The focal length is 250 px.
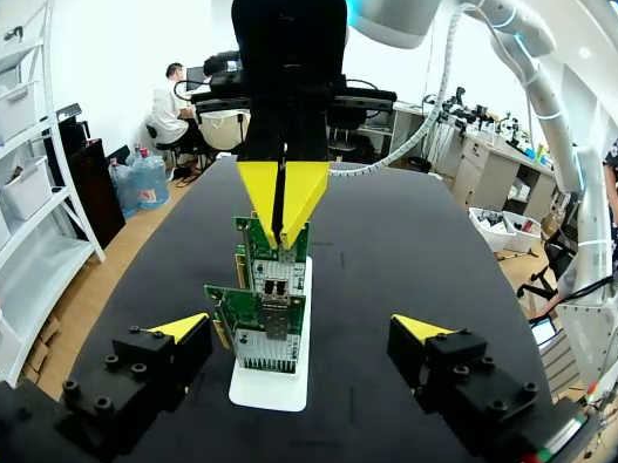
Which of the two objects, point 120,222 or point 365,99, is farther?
point 120,222

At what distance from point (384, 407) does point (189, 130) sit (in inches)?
98.93

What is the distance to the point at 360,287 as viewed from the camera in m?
0.35

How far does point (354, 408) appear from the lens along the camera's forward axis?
0.685 ft

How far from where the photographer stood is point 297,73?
13.6cm

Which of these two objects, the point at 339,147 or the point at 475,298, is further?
the point at 339,147

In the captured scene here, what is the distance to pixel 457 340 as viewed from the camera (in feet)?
0.23

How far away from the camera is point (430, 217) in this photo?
1.673 ft

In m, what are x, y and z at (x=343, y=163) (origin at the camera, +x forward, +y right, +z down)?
(0.700, 0.100, -0.199)

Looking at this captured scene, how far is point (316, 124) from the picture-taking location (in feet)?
0.46

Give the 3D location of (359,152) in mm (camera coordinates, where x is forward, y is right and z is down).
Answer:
(2458, 532, -819)

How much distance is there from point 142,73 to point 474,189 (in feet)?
10.85

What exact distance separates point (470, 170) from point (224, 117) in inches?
81.29

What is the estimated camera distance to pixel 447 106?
5.828 feet

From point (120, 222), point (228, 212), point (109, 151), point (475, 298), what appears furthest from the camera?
point (109, 151)

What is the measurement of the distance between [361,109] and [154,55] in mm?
2981

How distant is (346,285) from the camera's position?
348mm

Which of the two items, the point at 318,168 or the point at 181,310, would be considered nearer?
the point at 318,168

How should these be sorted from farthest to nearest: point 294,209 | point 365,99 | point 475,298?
point 475,298, point 365,99, point 294,209

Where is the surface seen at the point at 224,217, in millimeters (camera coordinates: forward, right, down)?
(458, -163, -27)

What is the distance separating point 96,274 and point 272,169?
1.69 metres

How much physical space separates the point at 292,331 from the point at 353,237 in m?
0.29

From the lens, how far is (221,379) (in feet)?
0.73
